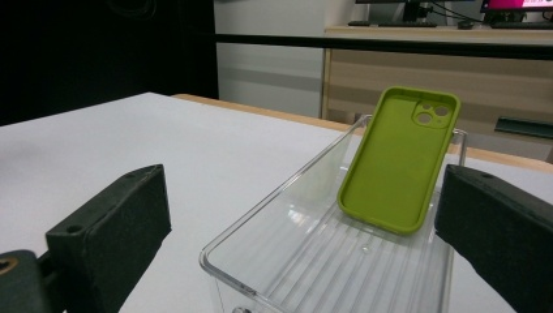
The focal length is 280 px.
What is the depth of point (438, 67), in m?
1.23
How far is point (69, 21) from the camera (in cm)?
118.1
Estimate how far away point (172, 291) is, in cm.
19.3
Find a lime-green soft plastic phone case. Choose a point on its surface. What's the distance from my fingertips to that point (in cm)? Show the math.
Where the fingertips would meet: pixel (298, 172), depth ≈ 11.2 cm
Lime-green soft plastic phone case: pixel (385, 193), depth ≈ 25.9 cm
Ahead = object depth − fingertip depth = 25.9 − 11.2 = 14.7 cm
Right of the fingertips ≈ 9.2 cm
Down from the fingertips ≈ 2.8 cm
Total distance = √(ahead² + right² + down²) = √(14.7² + 9.2² + 2.8²) = 17.6 cm
